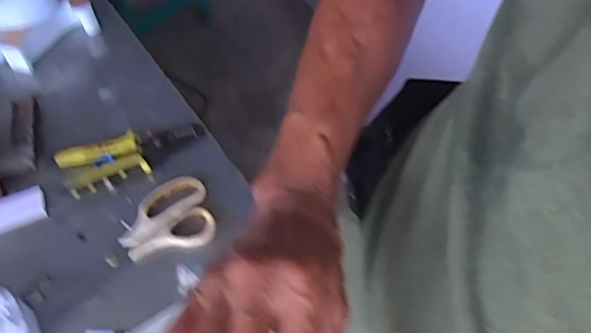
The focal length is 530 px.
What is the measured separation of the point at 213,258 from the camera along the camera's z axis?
55.0 cm

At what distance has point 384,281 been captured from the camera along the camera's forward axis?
1.145ft

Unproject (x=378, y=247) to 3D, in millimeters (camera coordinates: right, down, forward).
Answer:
(57, 56, 368)

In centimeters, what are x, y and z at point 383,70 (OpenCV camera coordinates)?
(6.5, -7.0, 39.2)

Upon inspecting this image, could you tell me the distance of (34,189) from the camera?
0.583 m

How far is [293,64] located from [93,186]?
119.1cm

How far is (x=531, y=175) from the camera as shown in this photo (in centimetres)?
24.9

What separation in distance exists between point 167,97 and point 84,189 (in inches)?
6.06

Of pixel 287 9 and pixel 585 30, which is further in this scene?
pixel 287 9

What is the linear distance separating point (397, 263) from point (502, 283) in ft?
0.250

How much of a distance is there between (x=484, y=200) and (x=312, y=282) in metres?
0.107

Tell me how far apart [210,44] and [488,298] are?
1541 millimetres

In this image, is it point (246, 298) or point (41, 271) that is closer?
point (246, 298)

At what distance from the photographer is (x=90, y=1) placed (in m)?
0.697

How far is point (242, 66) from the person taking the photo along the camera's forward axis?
1663 millimetres

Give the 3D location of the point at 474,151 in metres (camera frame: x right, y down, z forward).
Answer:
(0.099, -0.008, 0.295)

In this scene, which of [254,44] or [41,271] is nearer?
[41,271]

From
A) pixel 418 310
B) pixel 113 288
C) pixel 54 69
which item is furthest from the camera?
pixel 54 69

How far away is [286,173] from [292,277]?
0.104 meters

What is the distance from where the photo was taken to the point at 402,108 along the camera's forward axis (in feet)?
1.578

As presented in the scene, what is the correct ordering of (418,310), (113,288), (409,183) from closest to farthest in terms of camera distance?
1. (418,310)
2. (409,183)
3. (113,288)

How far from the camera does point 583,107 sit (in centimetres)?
22.0

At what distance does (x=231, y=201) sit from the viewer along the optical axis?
1.911ft
